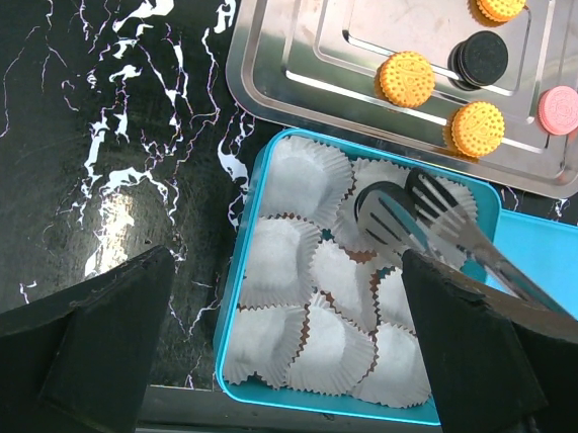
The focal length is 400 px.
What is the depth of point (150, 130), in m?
0.293
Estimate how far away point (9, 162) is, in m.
0.272
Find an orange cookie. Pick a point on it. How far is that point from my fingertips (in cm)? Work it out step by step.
Where the fingertips would meet: at (290, 259), depth ≈ 14.9 cm
Orange cookie: at (407, 78), depth ≈ 32.7 cm
Ahead = object depth - fingertip depth = 32.7 - 14.9 = 17.8 cm
Right of the fingertips ≈ 9.5 cm
Down from the fingertips ≈ -12.7 cm
Distance = √(ahead² + right² + down²) = √(17.8² + 9.5² + (-12.7)²) = 23.8 cm
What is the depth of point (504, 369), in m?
0.081
